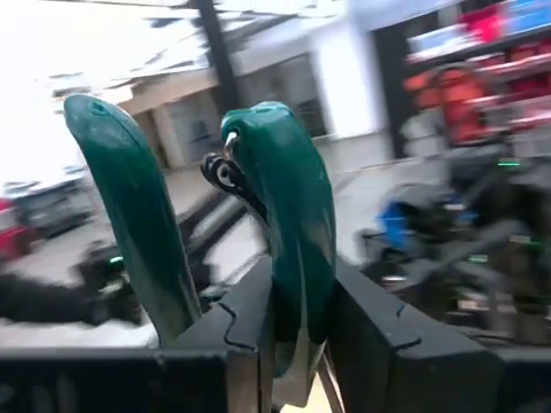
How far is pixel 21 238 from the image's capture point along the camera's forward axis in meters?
3.038

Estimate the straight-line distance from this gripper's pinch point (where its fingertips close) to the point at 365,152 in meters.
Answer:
4.377

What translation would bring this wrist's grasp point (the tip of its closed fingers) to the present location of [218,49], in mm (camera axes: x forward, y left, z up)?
(473, 96, 267)

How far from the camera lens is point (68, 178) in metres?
3.305

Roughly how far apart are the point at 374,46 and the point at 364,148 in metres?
1.091

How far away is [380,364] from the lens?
63mm

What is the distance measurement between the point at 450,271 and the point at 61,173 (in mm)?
3627

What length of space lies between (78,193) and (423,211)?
141.13 inches

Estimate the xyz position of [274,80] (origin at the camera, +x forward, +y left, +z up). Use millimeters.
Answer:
(4447, 13, 1506)

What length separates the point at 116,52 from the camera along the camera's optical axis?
349.6 centimetres

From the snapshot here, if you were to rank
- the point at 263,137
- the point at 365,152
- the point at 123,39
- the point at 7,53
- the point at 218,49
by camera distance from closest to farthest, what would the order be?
the point at 263,137 → the point at 218,49 → the point at 7,53 → the point at 123,39 → the point at 365,152

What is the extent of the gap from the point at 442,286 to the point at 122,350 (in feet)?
1.138

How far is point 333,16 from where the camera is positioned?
4.075 meters

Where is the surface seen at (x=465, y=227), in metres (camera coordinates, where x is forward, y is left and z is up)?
(0.366, -0.184, -0.021)

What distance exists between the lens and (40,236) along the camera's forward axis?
3.140m

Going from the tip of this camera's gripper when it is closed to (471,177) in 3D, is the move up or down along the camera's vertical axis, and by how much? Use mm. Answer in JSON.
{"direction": "up", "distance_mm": 49}

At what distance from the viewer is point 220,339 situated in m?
0.060

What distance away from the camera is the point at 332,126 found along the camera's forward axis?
174.17 inches

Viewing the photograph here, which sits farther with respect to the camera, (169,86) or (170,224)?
(169,86)

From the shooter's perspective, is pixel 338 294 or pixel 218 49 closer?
pixel 338 294

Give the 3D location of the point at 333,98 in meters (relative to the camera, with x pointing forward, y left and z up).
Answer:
(4.312, -0.663, 1.252)

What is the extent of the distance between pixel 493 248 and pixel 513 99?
2152 millimetres

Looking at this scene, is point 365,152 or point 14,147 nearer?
point 14,147

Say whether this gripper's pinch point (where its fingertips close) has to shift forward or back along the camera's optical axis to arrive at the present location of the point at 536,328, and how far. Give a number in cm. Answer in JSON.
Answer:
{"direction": "forward", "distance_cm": 36.5}

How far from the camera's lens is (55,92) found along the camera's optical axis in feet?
10.536

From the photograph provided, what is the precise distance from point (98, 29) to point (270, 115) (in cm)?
403.4

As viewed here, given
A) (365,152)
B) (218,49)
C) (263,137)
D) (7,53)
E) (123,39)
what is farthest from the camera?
(365,152)
